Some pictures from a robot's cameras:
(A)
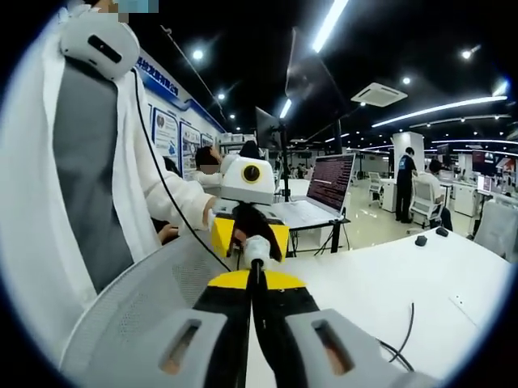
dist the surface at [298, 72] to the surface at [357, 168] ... 5.32 m
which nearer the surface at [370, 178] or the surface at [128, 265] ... the surface at [128, 265]
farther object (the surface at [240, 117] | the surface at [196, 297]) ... the surface at [240, 117]
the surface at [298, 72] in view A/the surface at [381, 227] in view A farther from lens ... the surface at [381, 227] in view A
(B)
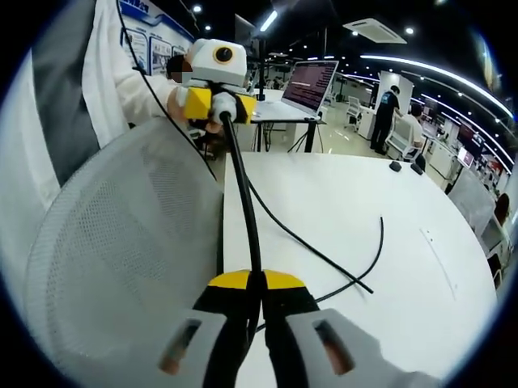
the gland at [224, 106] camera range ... 0.13 m
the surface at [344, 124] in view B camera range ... 3.78 m
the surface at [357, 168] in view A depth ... 4.95 m
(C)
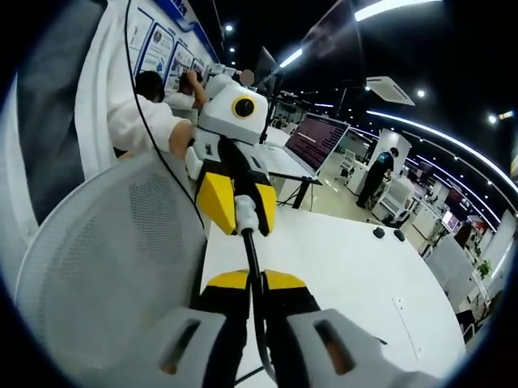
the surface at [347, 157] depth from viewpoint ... 4.00 m
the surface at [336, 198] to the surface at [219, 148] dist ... 3.27 m
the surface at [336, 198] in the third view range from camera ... 3.06 m
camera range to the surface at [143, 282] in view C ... 0.18 m
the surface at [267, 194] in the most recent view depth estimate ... 0.15 m
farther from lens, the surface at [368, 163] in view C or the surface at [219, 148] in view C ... the surface at [368, 163] in view C
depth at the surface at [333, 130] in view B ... 3.46 m
